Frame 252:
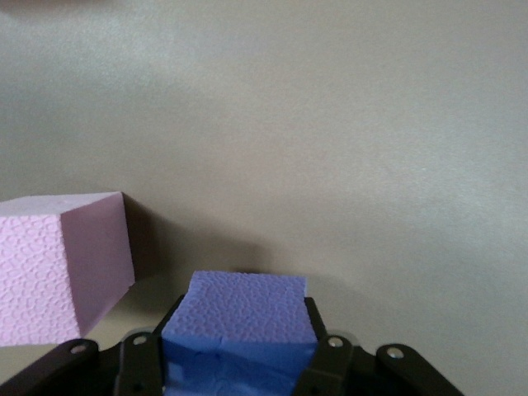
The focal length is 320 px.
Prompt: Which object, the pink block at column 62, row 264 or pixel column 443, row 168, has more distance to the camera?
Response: That's pixel column 443, row 168.

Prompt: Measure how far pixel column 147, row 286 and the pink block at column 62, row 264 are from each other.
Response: Approximately 77 millimetres.

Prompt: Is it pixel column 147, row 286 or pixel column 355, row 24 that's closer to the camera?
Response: It's pixel column 355, row 24.

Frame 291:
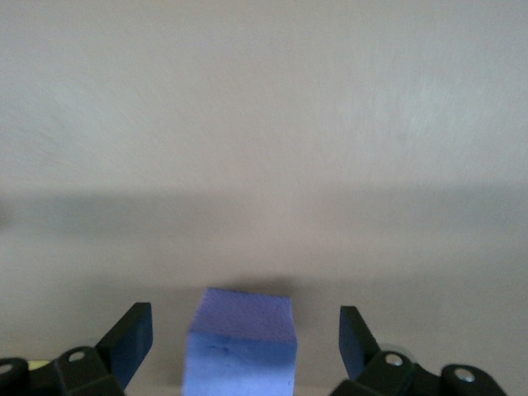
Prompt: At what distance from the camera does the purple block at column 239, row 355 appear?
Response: Close to 159 millimetres.

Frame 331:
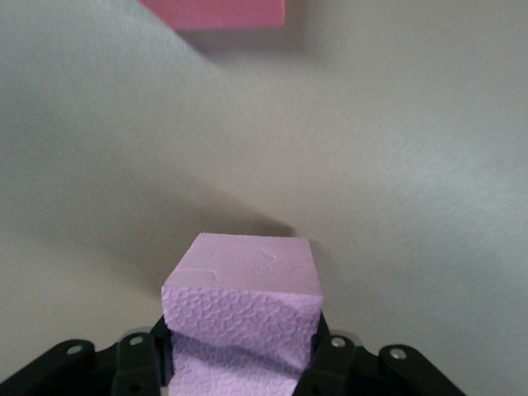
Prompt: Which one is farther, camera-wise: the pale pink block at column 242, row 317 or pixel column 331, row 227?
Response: Probably pixel column 331, row 227.

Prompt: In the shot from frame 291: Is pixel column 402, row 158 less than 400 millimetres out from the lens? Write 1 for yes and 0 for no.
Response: 1

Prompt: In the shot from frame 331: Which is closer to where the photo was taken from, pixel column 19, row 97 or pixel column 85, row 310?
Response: Pixel column 19, row 97 is closest.

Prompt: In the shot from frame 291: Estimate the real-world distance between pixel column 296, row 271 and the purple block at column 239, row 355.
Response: Straight line: 71 millimetres.

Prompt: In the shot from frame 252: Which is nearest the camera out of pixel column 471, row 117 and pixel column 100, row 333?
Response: That would be pixel column 471, row 117.

